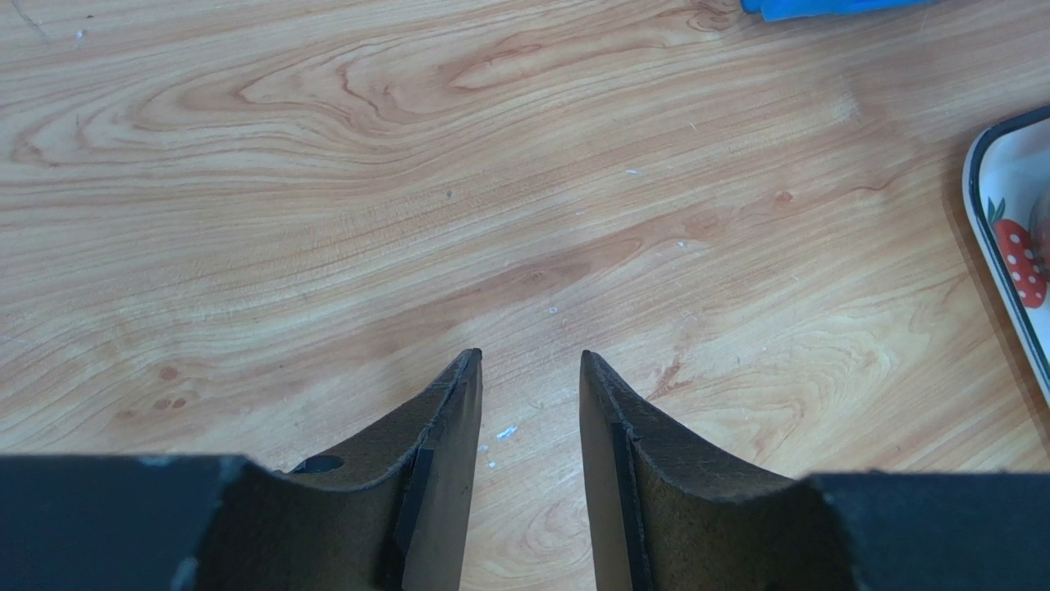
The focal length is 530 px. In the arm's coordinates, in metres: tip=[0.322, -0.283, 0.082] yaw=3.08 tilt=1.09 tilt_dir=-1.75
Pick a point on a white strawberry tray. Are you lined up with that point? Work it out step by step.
White strawberry tray: pixel (1007, 161)
Going straight down, the gripper lands at: (490, 380)
Offset right in the picture ≈ 0.281 m
Offset up in the picture ≈ 0.127 m
Picture right, in the arm's axes = (cos(yaw), sin(yaw)) = (cos(3.08), sin(3.08)) = (-0.998, 0.062)
Picture up, in the arm's axes = (-sin(yaw), cos(yaw)) = (-0.062, -0.998)
Move = offset right × picture right + offset up × picture up = 0.281 × (-0.998, 0.062) + 0.127 × (-0.062, -0.998) = (-0.288, -0.109) m
New position = tip + move = (0.322, -0.283) + (-0.288, -0.109) = (0.034, -0.392) m
Length of the move = √((-0.288)² + (-0.109)²) = 0.308 m
Lined up (within 0.02 m)? 0.308 ≥ 0.02, so no
